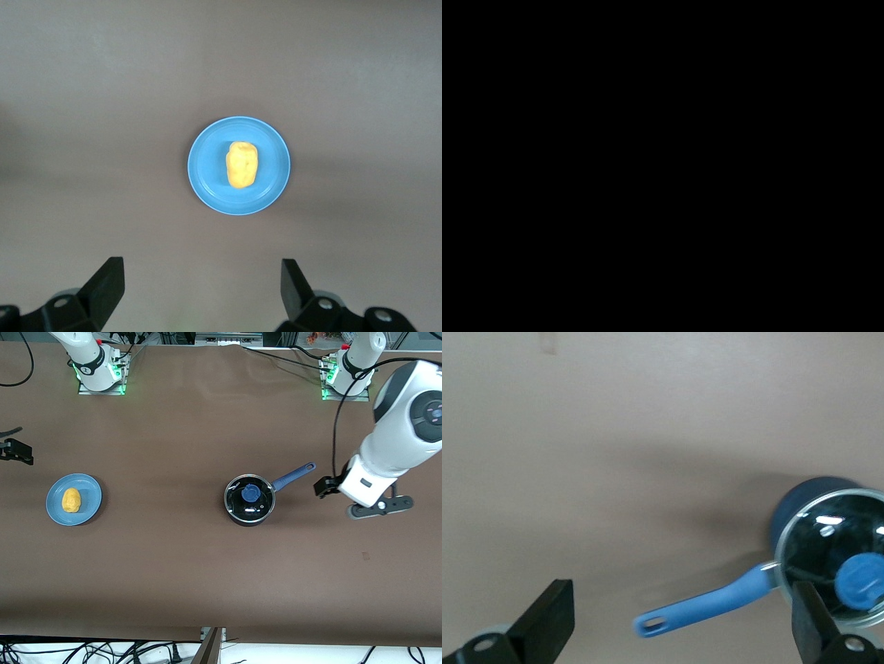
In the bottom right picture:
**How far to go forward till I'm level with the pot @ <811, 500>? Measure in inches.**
9.9 in.

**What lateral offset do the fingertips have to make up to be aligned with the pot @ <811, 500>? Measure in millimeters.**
Right: 126 mm.

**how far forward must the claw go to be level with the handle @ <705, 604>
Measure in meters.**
0.244 m.

